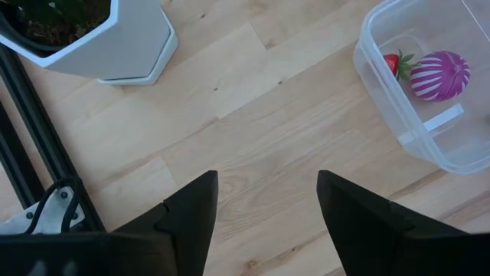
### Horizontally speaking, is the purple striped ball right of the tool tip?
yes

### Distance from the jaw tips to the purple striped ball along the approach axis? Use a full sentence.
Counting only the direction the gripper points, the purple striped ball is ahead of the jaw tips by 17.2 cm.

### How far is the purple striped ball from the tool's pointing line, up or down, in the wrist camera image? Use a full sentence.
Aligning the fingers with the purple striped ball, as seen in the wrist camera, takes a vertical move of 3.4 cm up.

